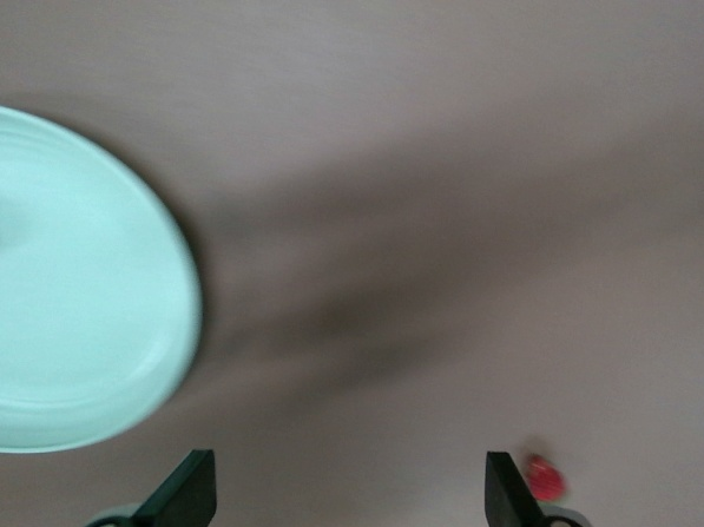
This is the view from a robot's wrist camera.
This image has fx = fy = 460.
**Question:** Work out how far the gripper fingertips are from the mint-green plate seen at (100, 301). A rough figure will do. Say it as you would aloud.
**Answer:** twenty centimetres

